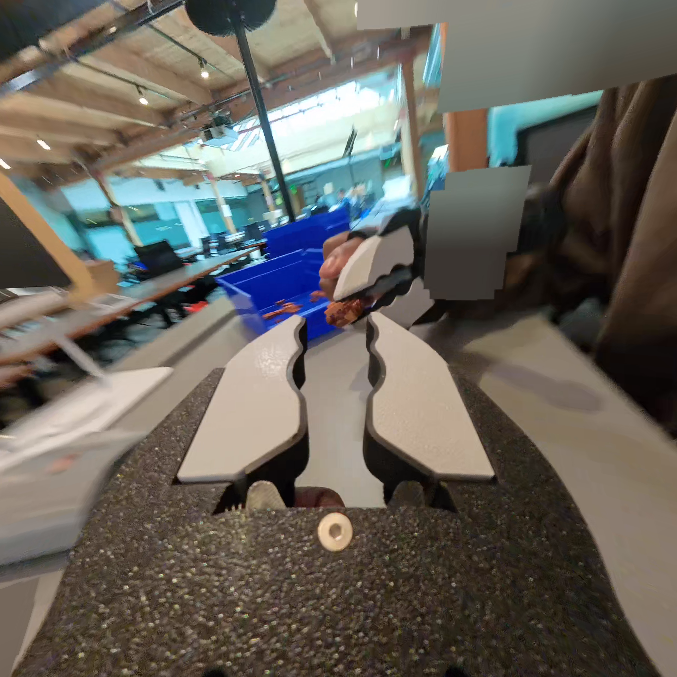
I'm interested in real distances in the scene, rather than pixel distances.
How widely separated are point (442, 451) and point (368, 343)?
0.061 meters

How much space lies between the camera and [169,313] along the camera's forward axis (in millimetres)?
2392

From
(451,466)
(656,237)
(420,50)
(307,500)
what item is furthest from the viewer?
(420,50)

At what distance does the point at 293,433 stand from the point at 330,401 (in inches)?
9.38

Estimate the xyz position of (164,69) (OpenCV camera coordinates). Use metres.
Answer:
(-2.661, -4.109, 4.335)

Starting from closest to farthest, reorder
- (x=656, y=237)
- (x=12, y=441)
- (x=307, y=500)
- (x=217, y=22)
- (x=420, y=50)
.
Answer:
(x=307, y=500) < (x=656, y=237) < (x=12, y=441) < (x=217, y=22) < (x=420, y=50)

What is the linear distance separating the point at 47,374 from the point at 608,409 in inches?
187.77

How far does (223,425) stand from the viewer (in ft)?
0.243

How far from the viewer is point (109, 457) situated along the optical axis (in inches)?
8.90

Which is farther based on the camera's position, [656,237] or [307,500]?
[656,237]

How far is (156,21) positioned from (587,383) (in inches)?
216.60

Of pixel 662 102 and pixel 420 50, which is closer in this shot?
pixel 662 102

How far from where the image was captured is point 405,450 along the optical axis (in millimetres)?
68

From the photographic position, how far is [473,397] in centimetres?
8.2

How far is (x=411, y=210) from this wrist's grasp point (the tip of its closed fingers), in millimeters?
131

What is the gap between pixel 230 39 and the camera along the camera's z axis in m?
3.975

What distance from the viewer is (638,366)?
9.94 inches

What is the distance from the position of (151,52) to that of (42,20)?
2.985 m

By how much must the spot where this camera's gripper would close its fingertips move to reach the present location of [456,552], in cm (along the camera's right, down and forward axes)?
(2.0, 4.5, -9.7)

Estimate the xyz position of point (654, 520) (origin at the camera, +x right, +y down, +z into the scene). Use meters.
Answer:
(0.167, 0.097, 0.150)

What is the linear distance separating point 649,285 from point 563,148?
2.504 ft

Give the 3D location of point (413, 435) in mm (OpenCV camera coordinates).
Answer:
(19, 24, 71)

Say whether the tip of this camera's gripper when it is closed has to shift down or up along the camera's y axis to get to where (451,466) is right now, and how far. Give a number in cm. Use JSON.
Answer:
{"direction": "down", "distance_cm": 3.8}

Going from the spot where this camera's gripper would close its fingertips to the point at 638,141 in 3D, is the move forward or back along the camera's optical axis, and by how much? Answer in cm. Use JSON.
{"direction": "forward", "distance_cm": 8.8}

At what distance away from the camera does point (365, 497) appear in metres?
0.201

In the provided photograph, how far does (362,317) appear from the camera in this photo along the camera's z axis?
17.7 centimetres
